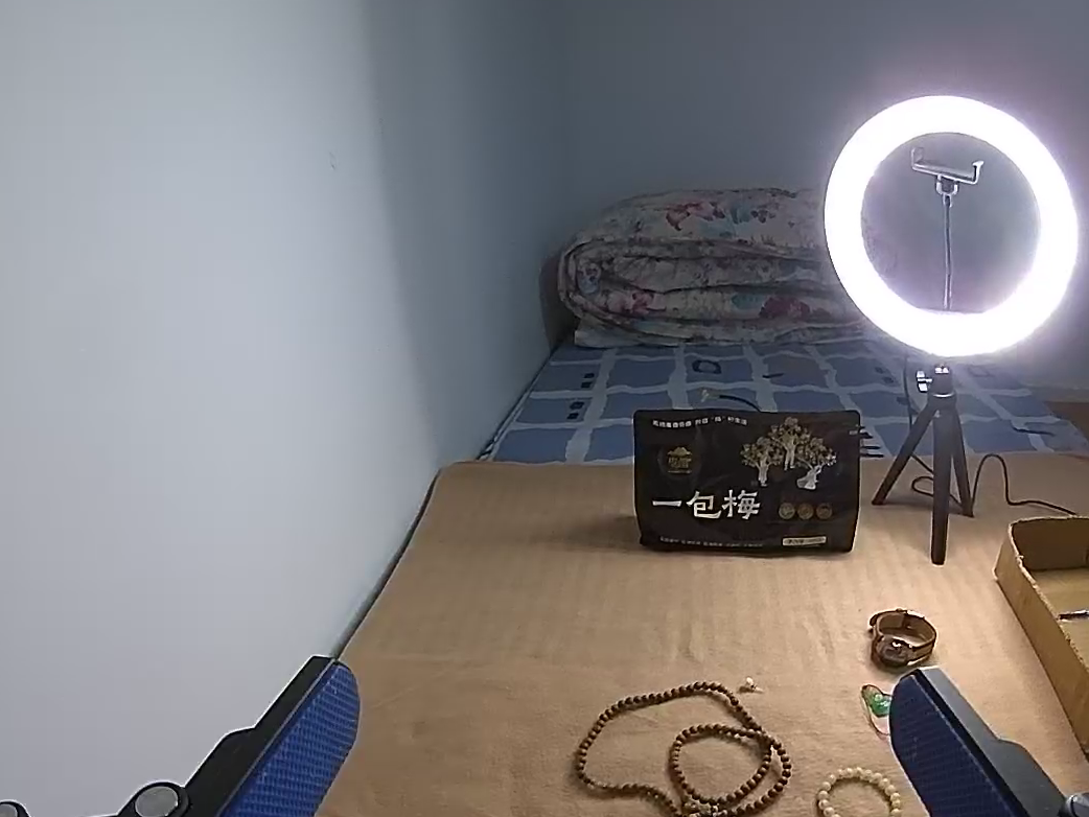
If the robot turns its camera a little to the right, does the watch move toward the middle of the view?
yes
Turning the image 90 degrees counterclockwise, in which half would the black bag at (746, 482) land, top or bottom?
top
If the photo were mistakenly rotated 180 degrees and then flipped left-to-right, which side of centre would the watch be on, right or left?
right
